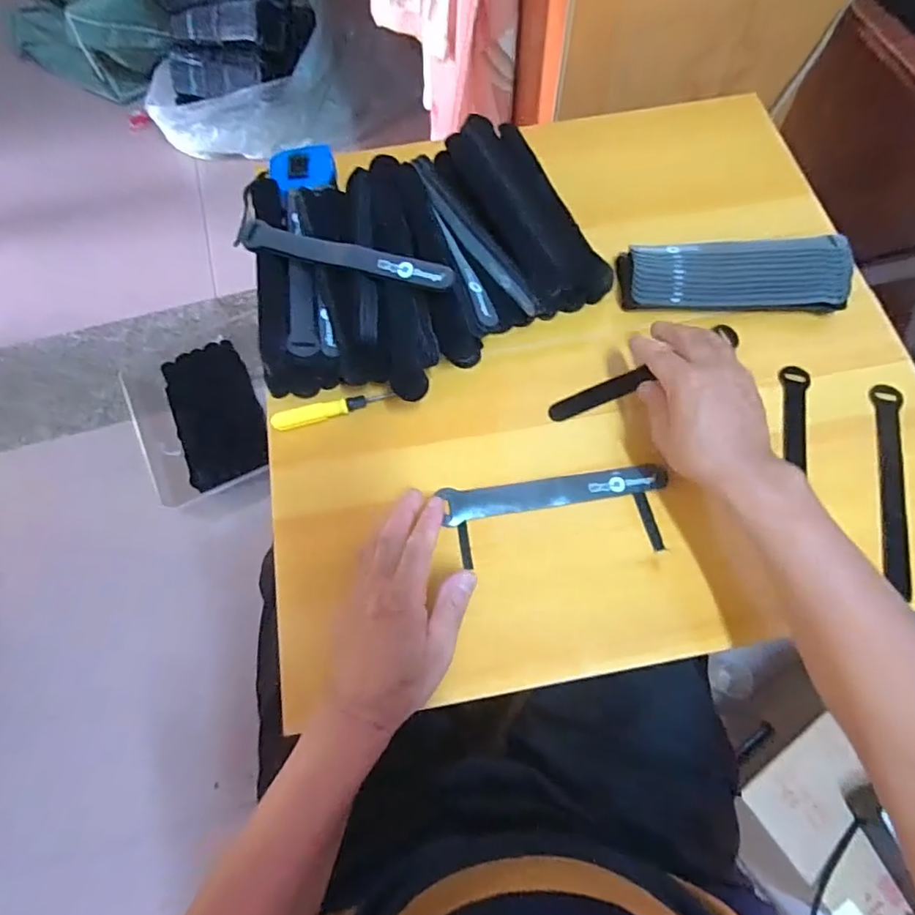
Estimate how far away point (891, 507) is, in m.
0.476
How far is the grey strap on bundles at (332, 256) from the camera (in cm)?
48.1
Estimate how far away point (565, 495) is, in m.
0.476
